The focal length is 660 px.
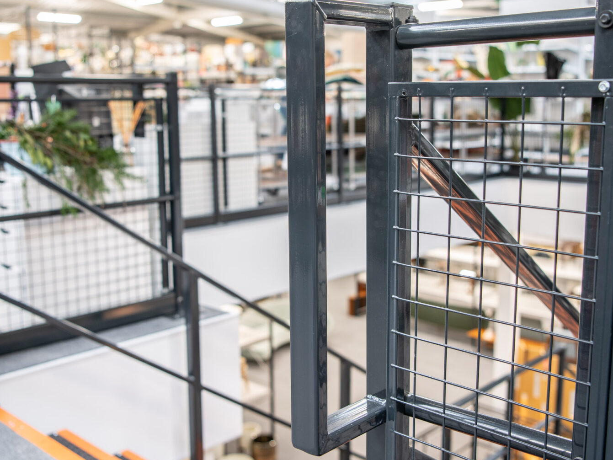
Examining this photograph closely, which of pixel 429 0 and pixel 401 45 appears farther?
pixel 429 0

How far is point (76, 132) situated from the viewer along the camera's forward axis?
3416mm

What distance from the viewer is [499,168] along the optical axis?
7.49m

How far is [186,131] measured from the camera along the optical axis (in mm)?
4934

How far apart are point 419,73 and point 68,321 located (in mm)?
8196

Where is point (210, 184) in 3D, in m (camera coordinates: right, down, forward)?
(-0.74, -0.35, 5.10)

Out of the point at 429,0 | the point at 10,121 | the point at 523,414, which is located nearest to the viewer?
the point at 10,121

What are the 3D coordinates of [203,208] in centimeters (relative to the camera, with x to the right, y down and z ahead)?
(-79, -16, 506)

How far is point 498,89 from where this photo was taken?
0.90 m

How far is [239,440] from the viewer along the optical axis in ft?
26.4

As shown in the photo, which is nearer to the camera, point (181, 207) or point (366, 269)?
point (366, 269)

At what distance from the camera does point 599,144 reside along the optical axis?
0.89 metres

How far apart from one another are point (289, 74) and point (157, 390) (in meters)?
2.94

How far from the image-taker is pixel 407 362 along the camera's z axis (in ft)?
3.72

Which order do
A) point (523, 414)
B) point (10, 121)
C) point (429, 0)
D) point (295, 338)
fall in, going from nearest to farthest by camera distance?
point (295, 338)
point (10, 121)
point (523, 414)
point (429, 0)

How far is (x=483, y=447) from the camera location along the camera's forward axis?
815 cm

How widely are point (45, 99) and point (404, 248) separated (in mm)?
2649

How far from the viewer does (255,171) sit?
17.9 ft

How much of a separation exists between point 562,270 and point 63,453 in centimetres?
758

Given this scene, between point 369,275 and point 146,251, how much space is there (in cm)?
297

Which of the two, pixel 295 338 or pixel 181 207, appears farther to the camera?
pixel 181 207

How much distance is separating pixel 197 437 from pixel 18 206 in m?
1.49

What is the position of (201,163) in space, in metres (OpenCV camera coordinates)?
(-0.80, -0.50, 5.03)
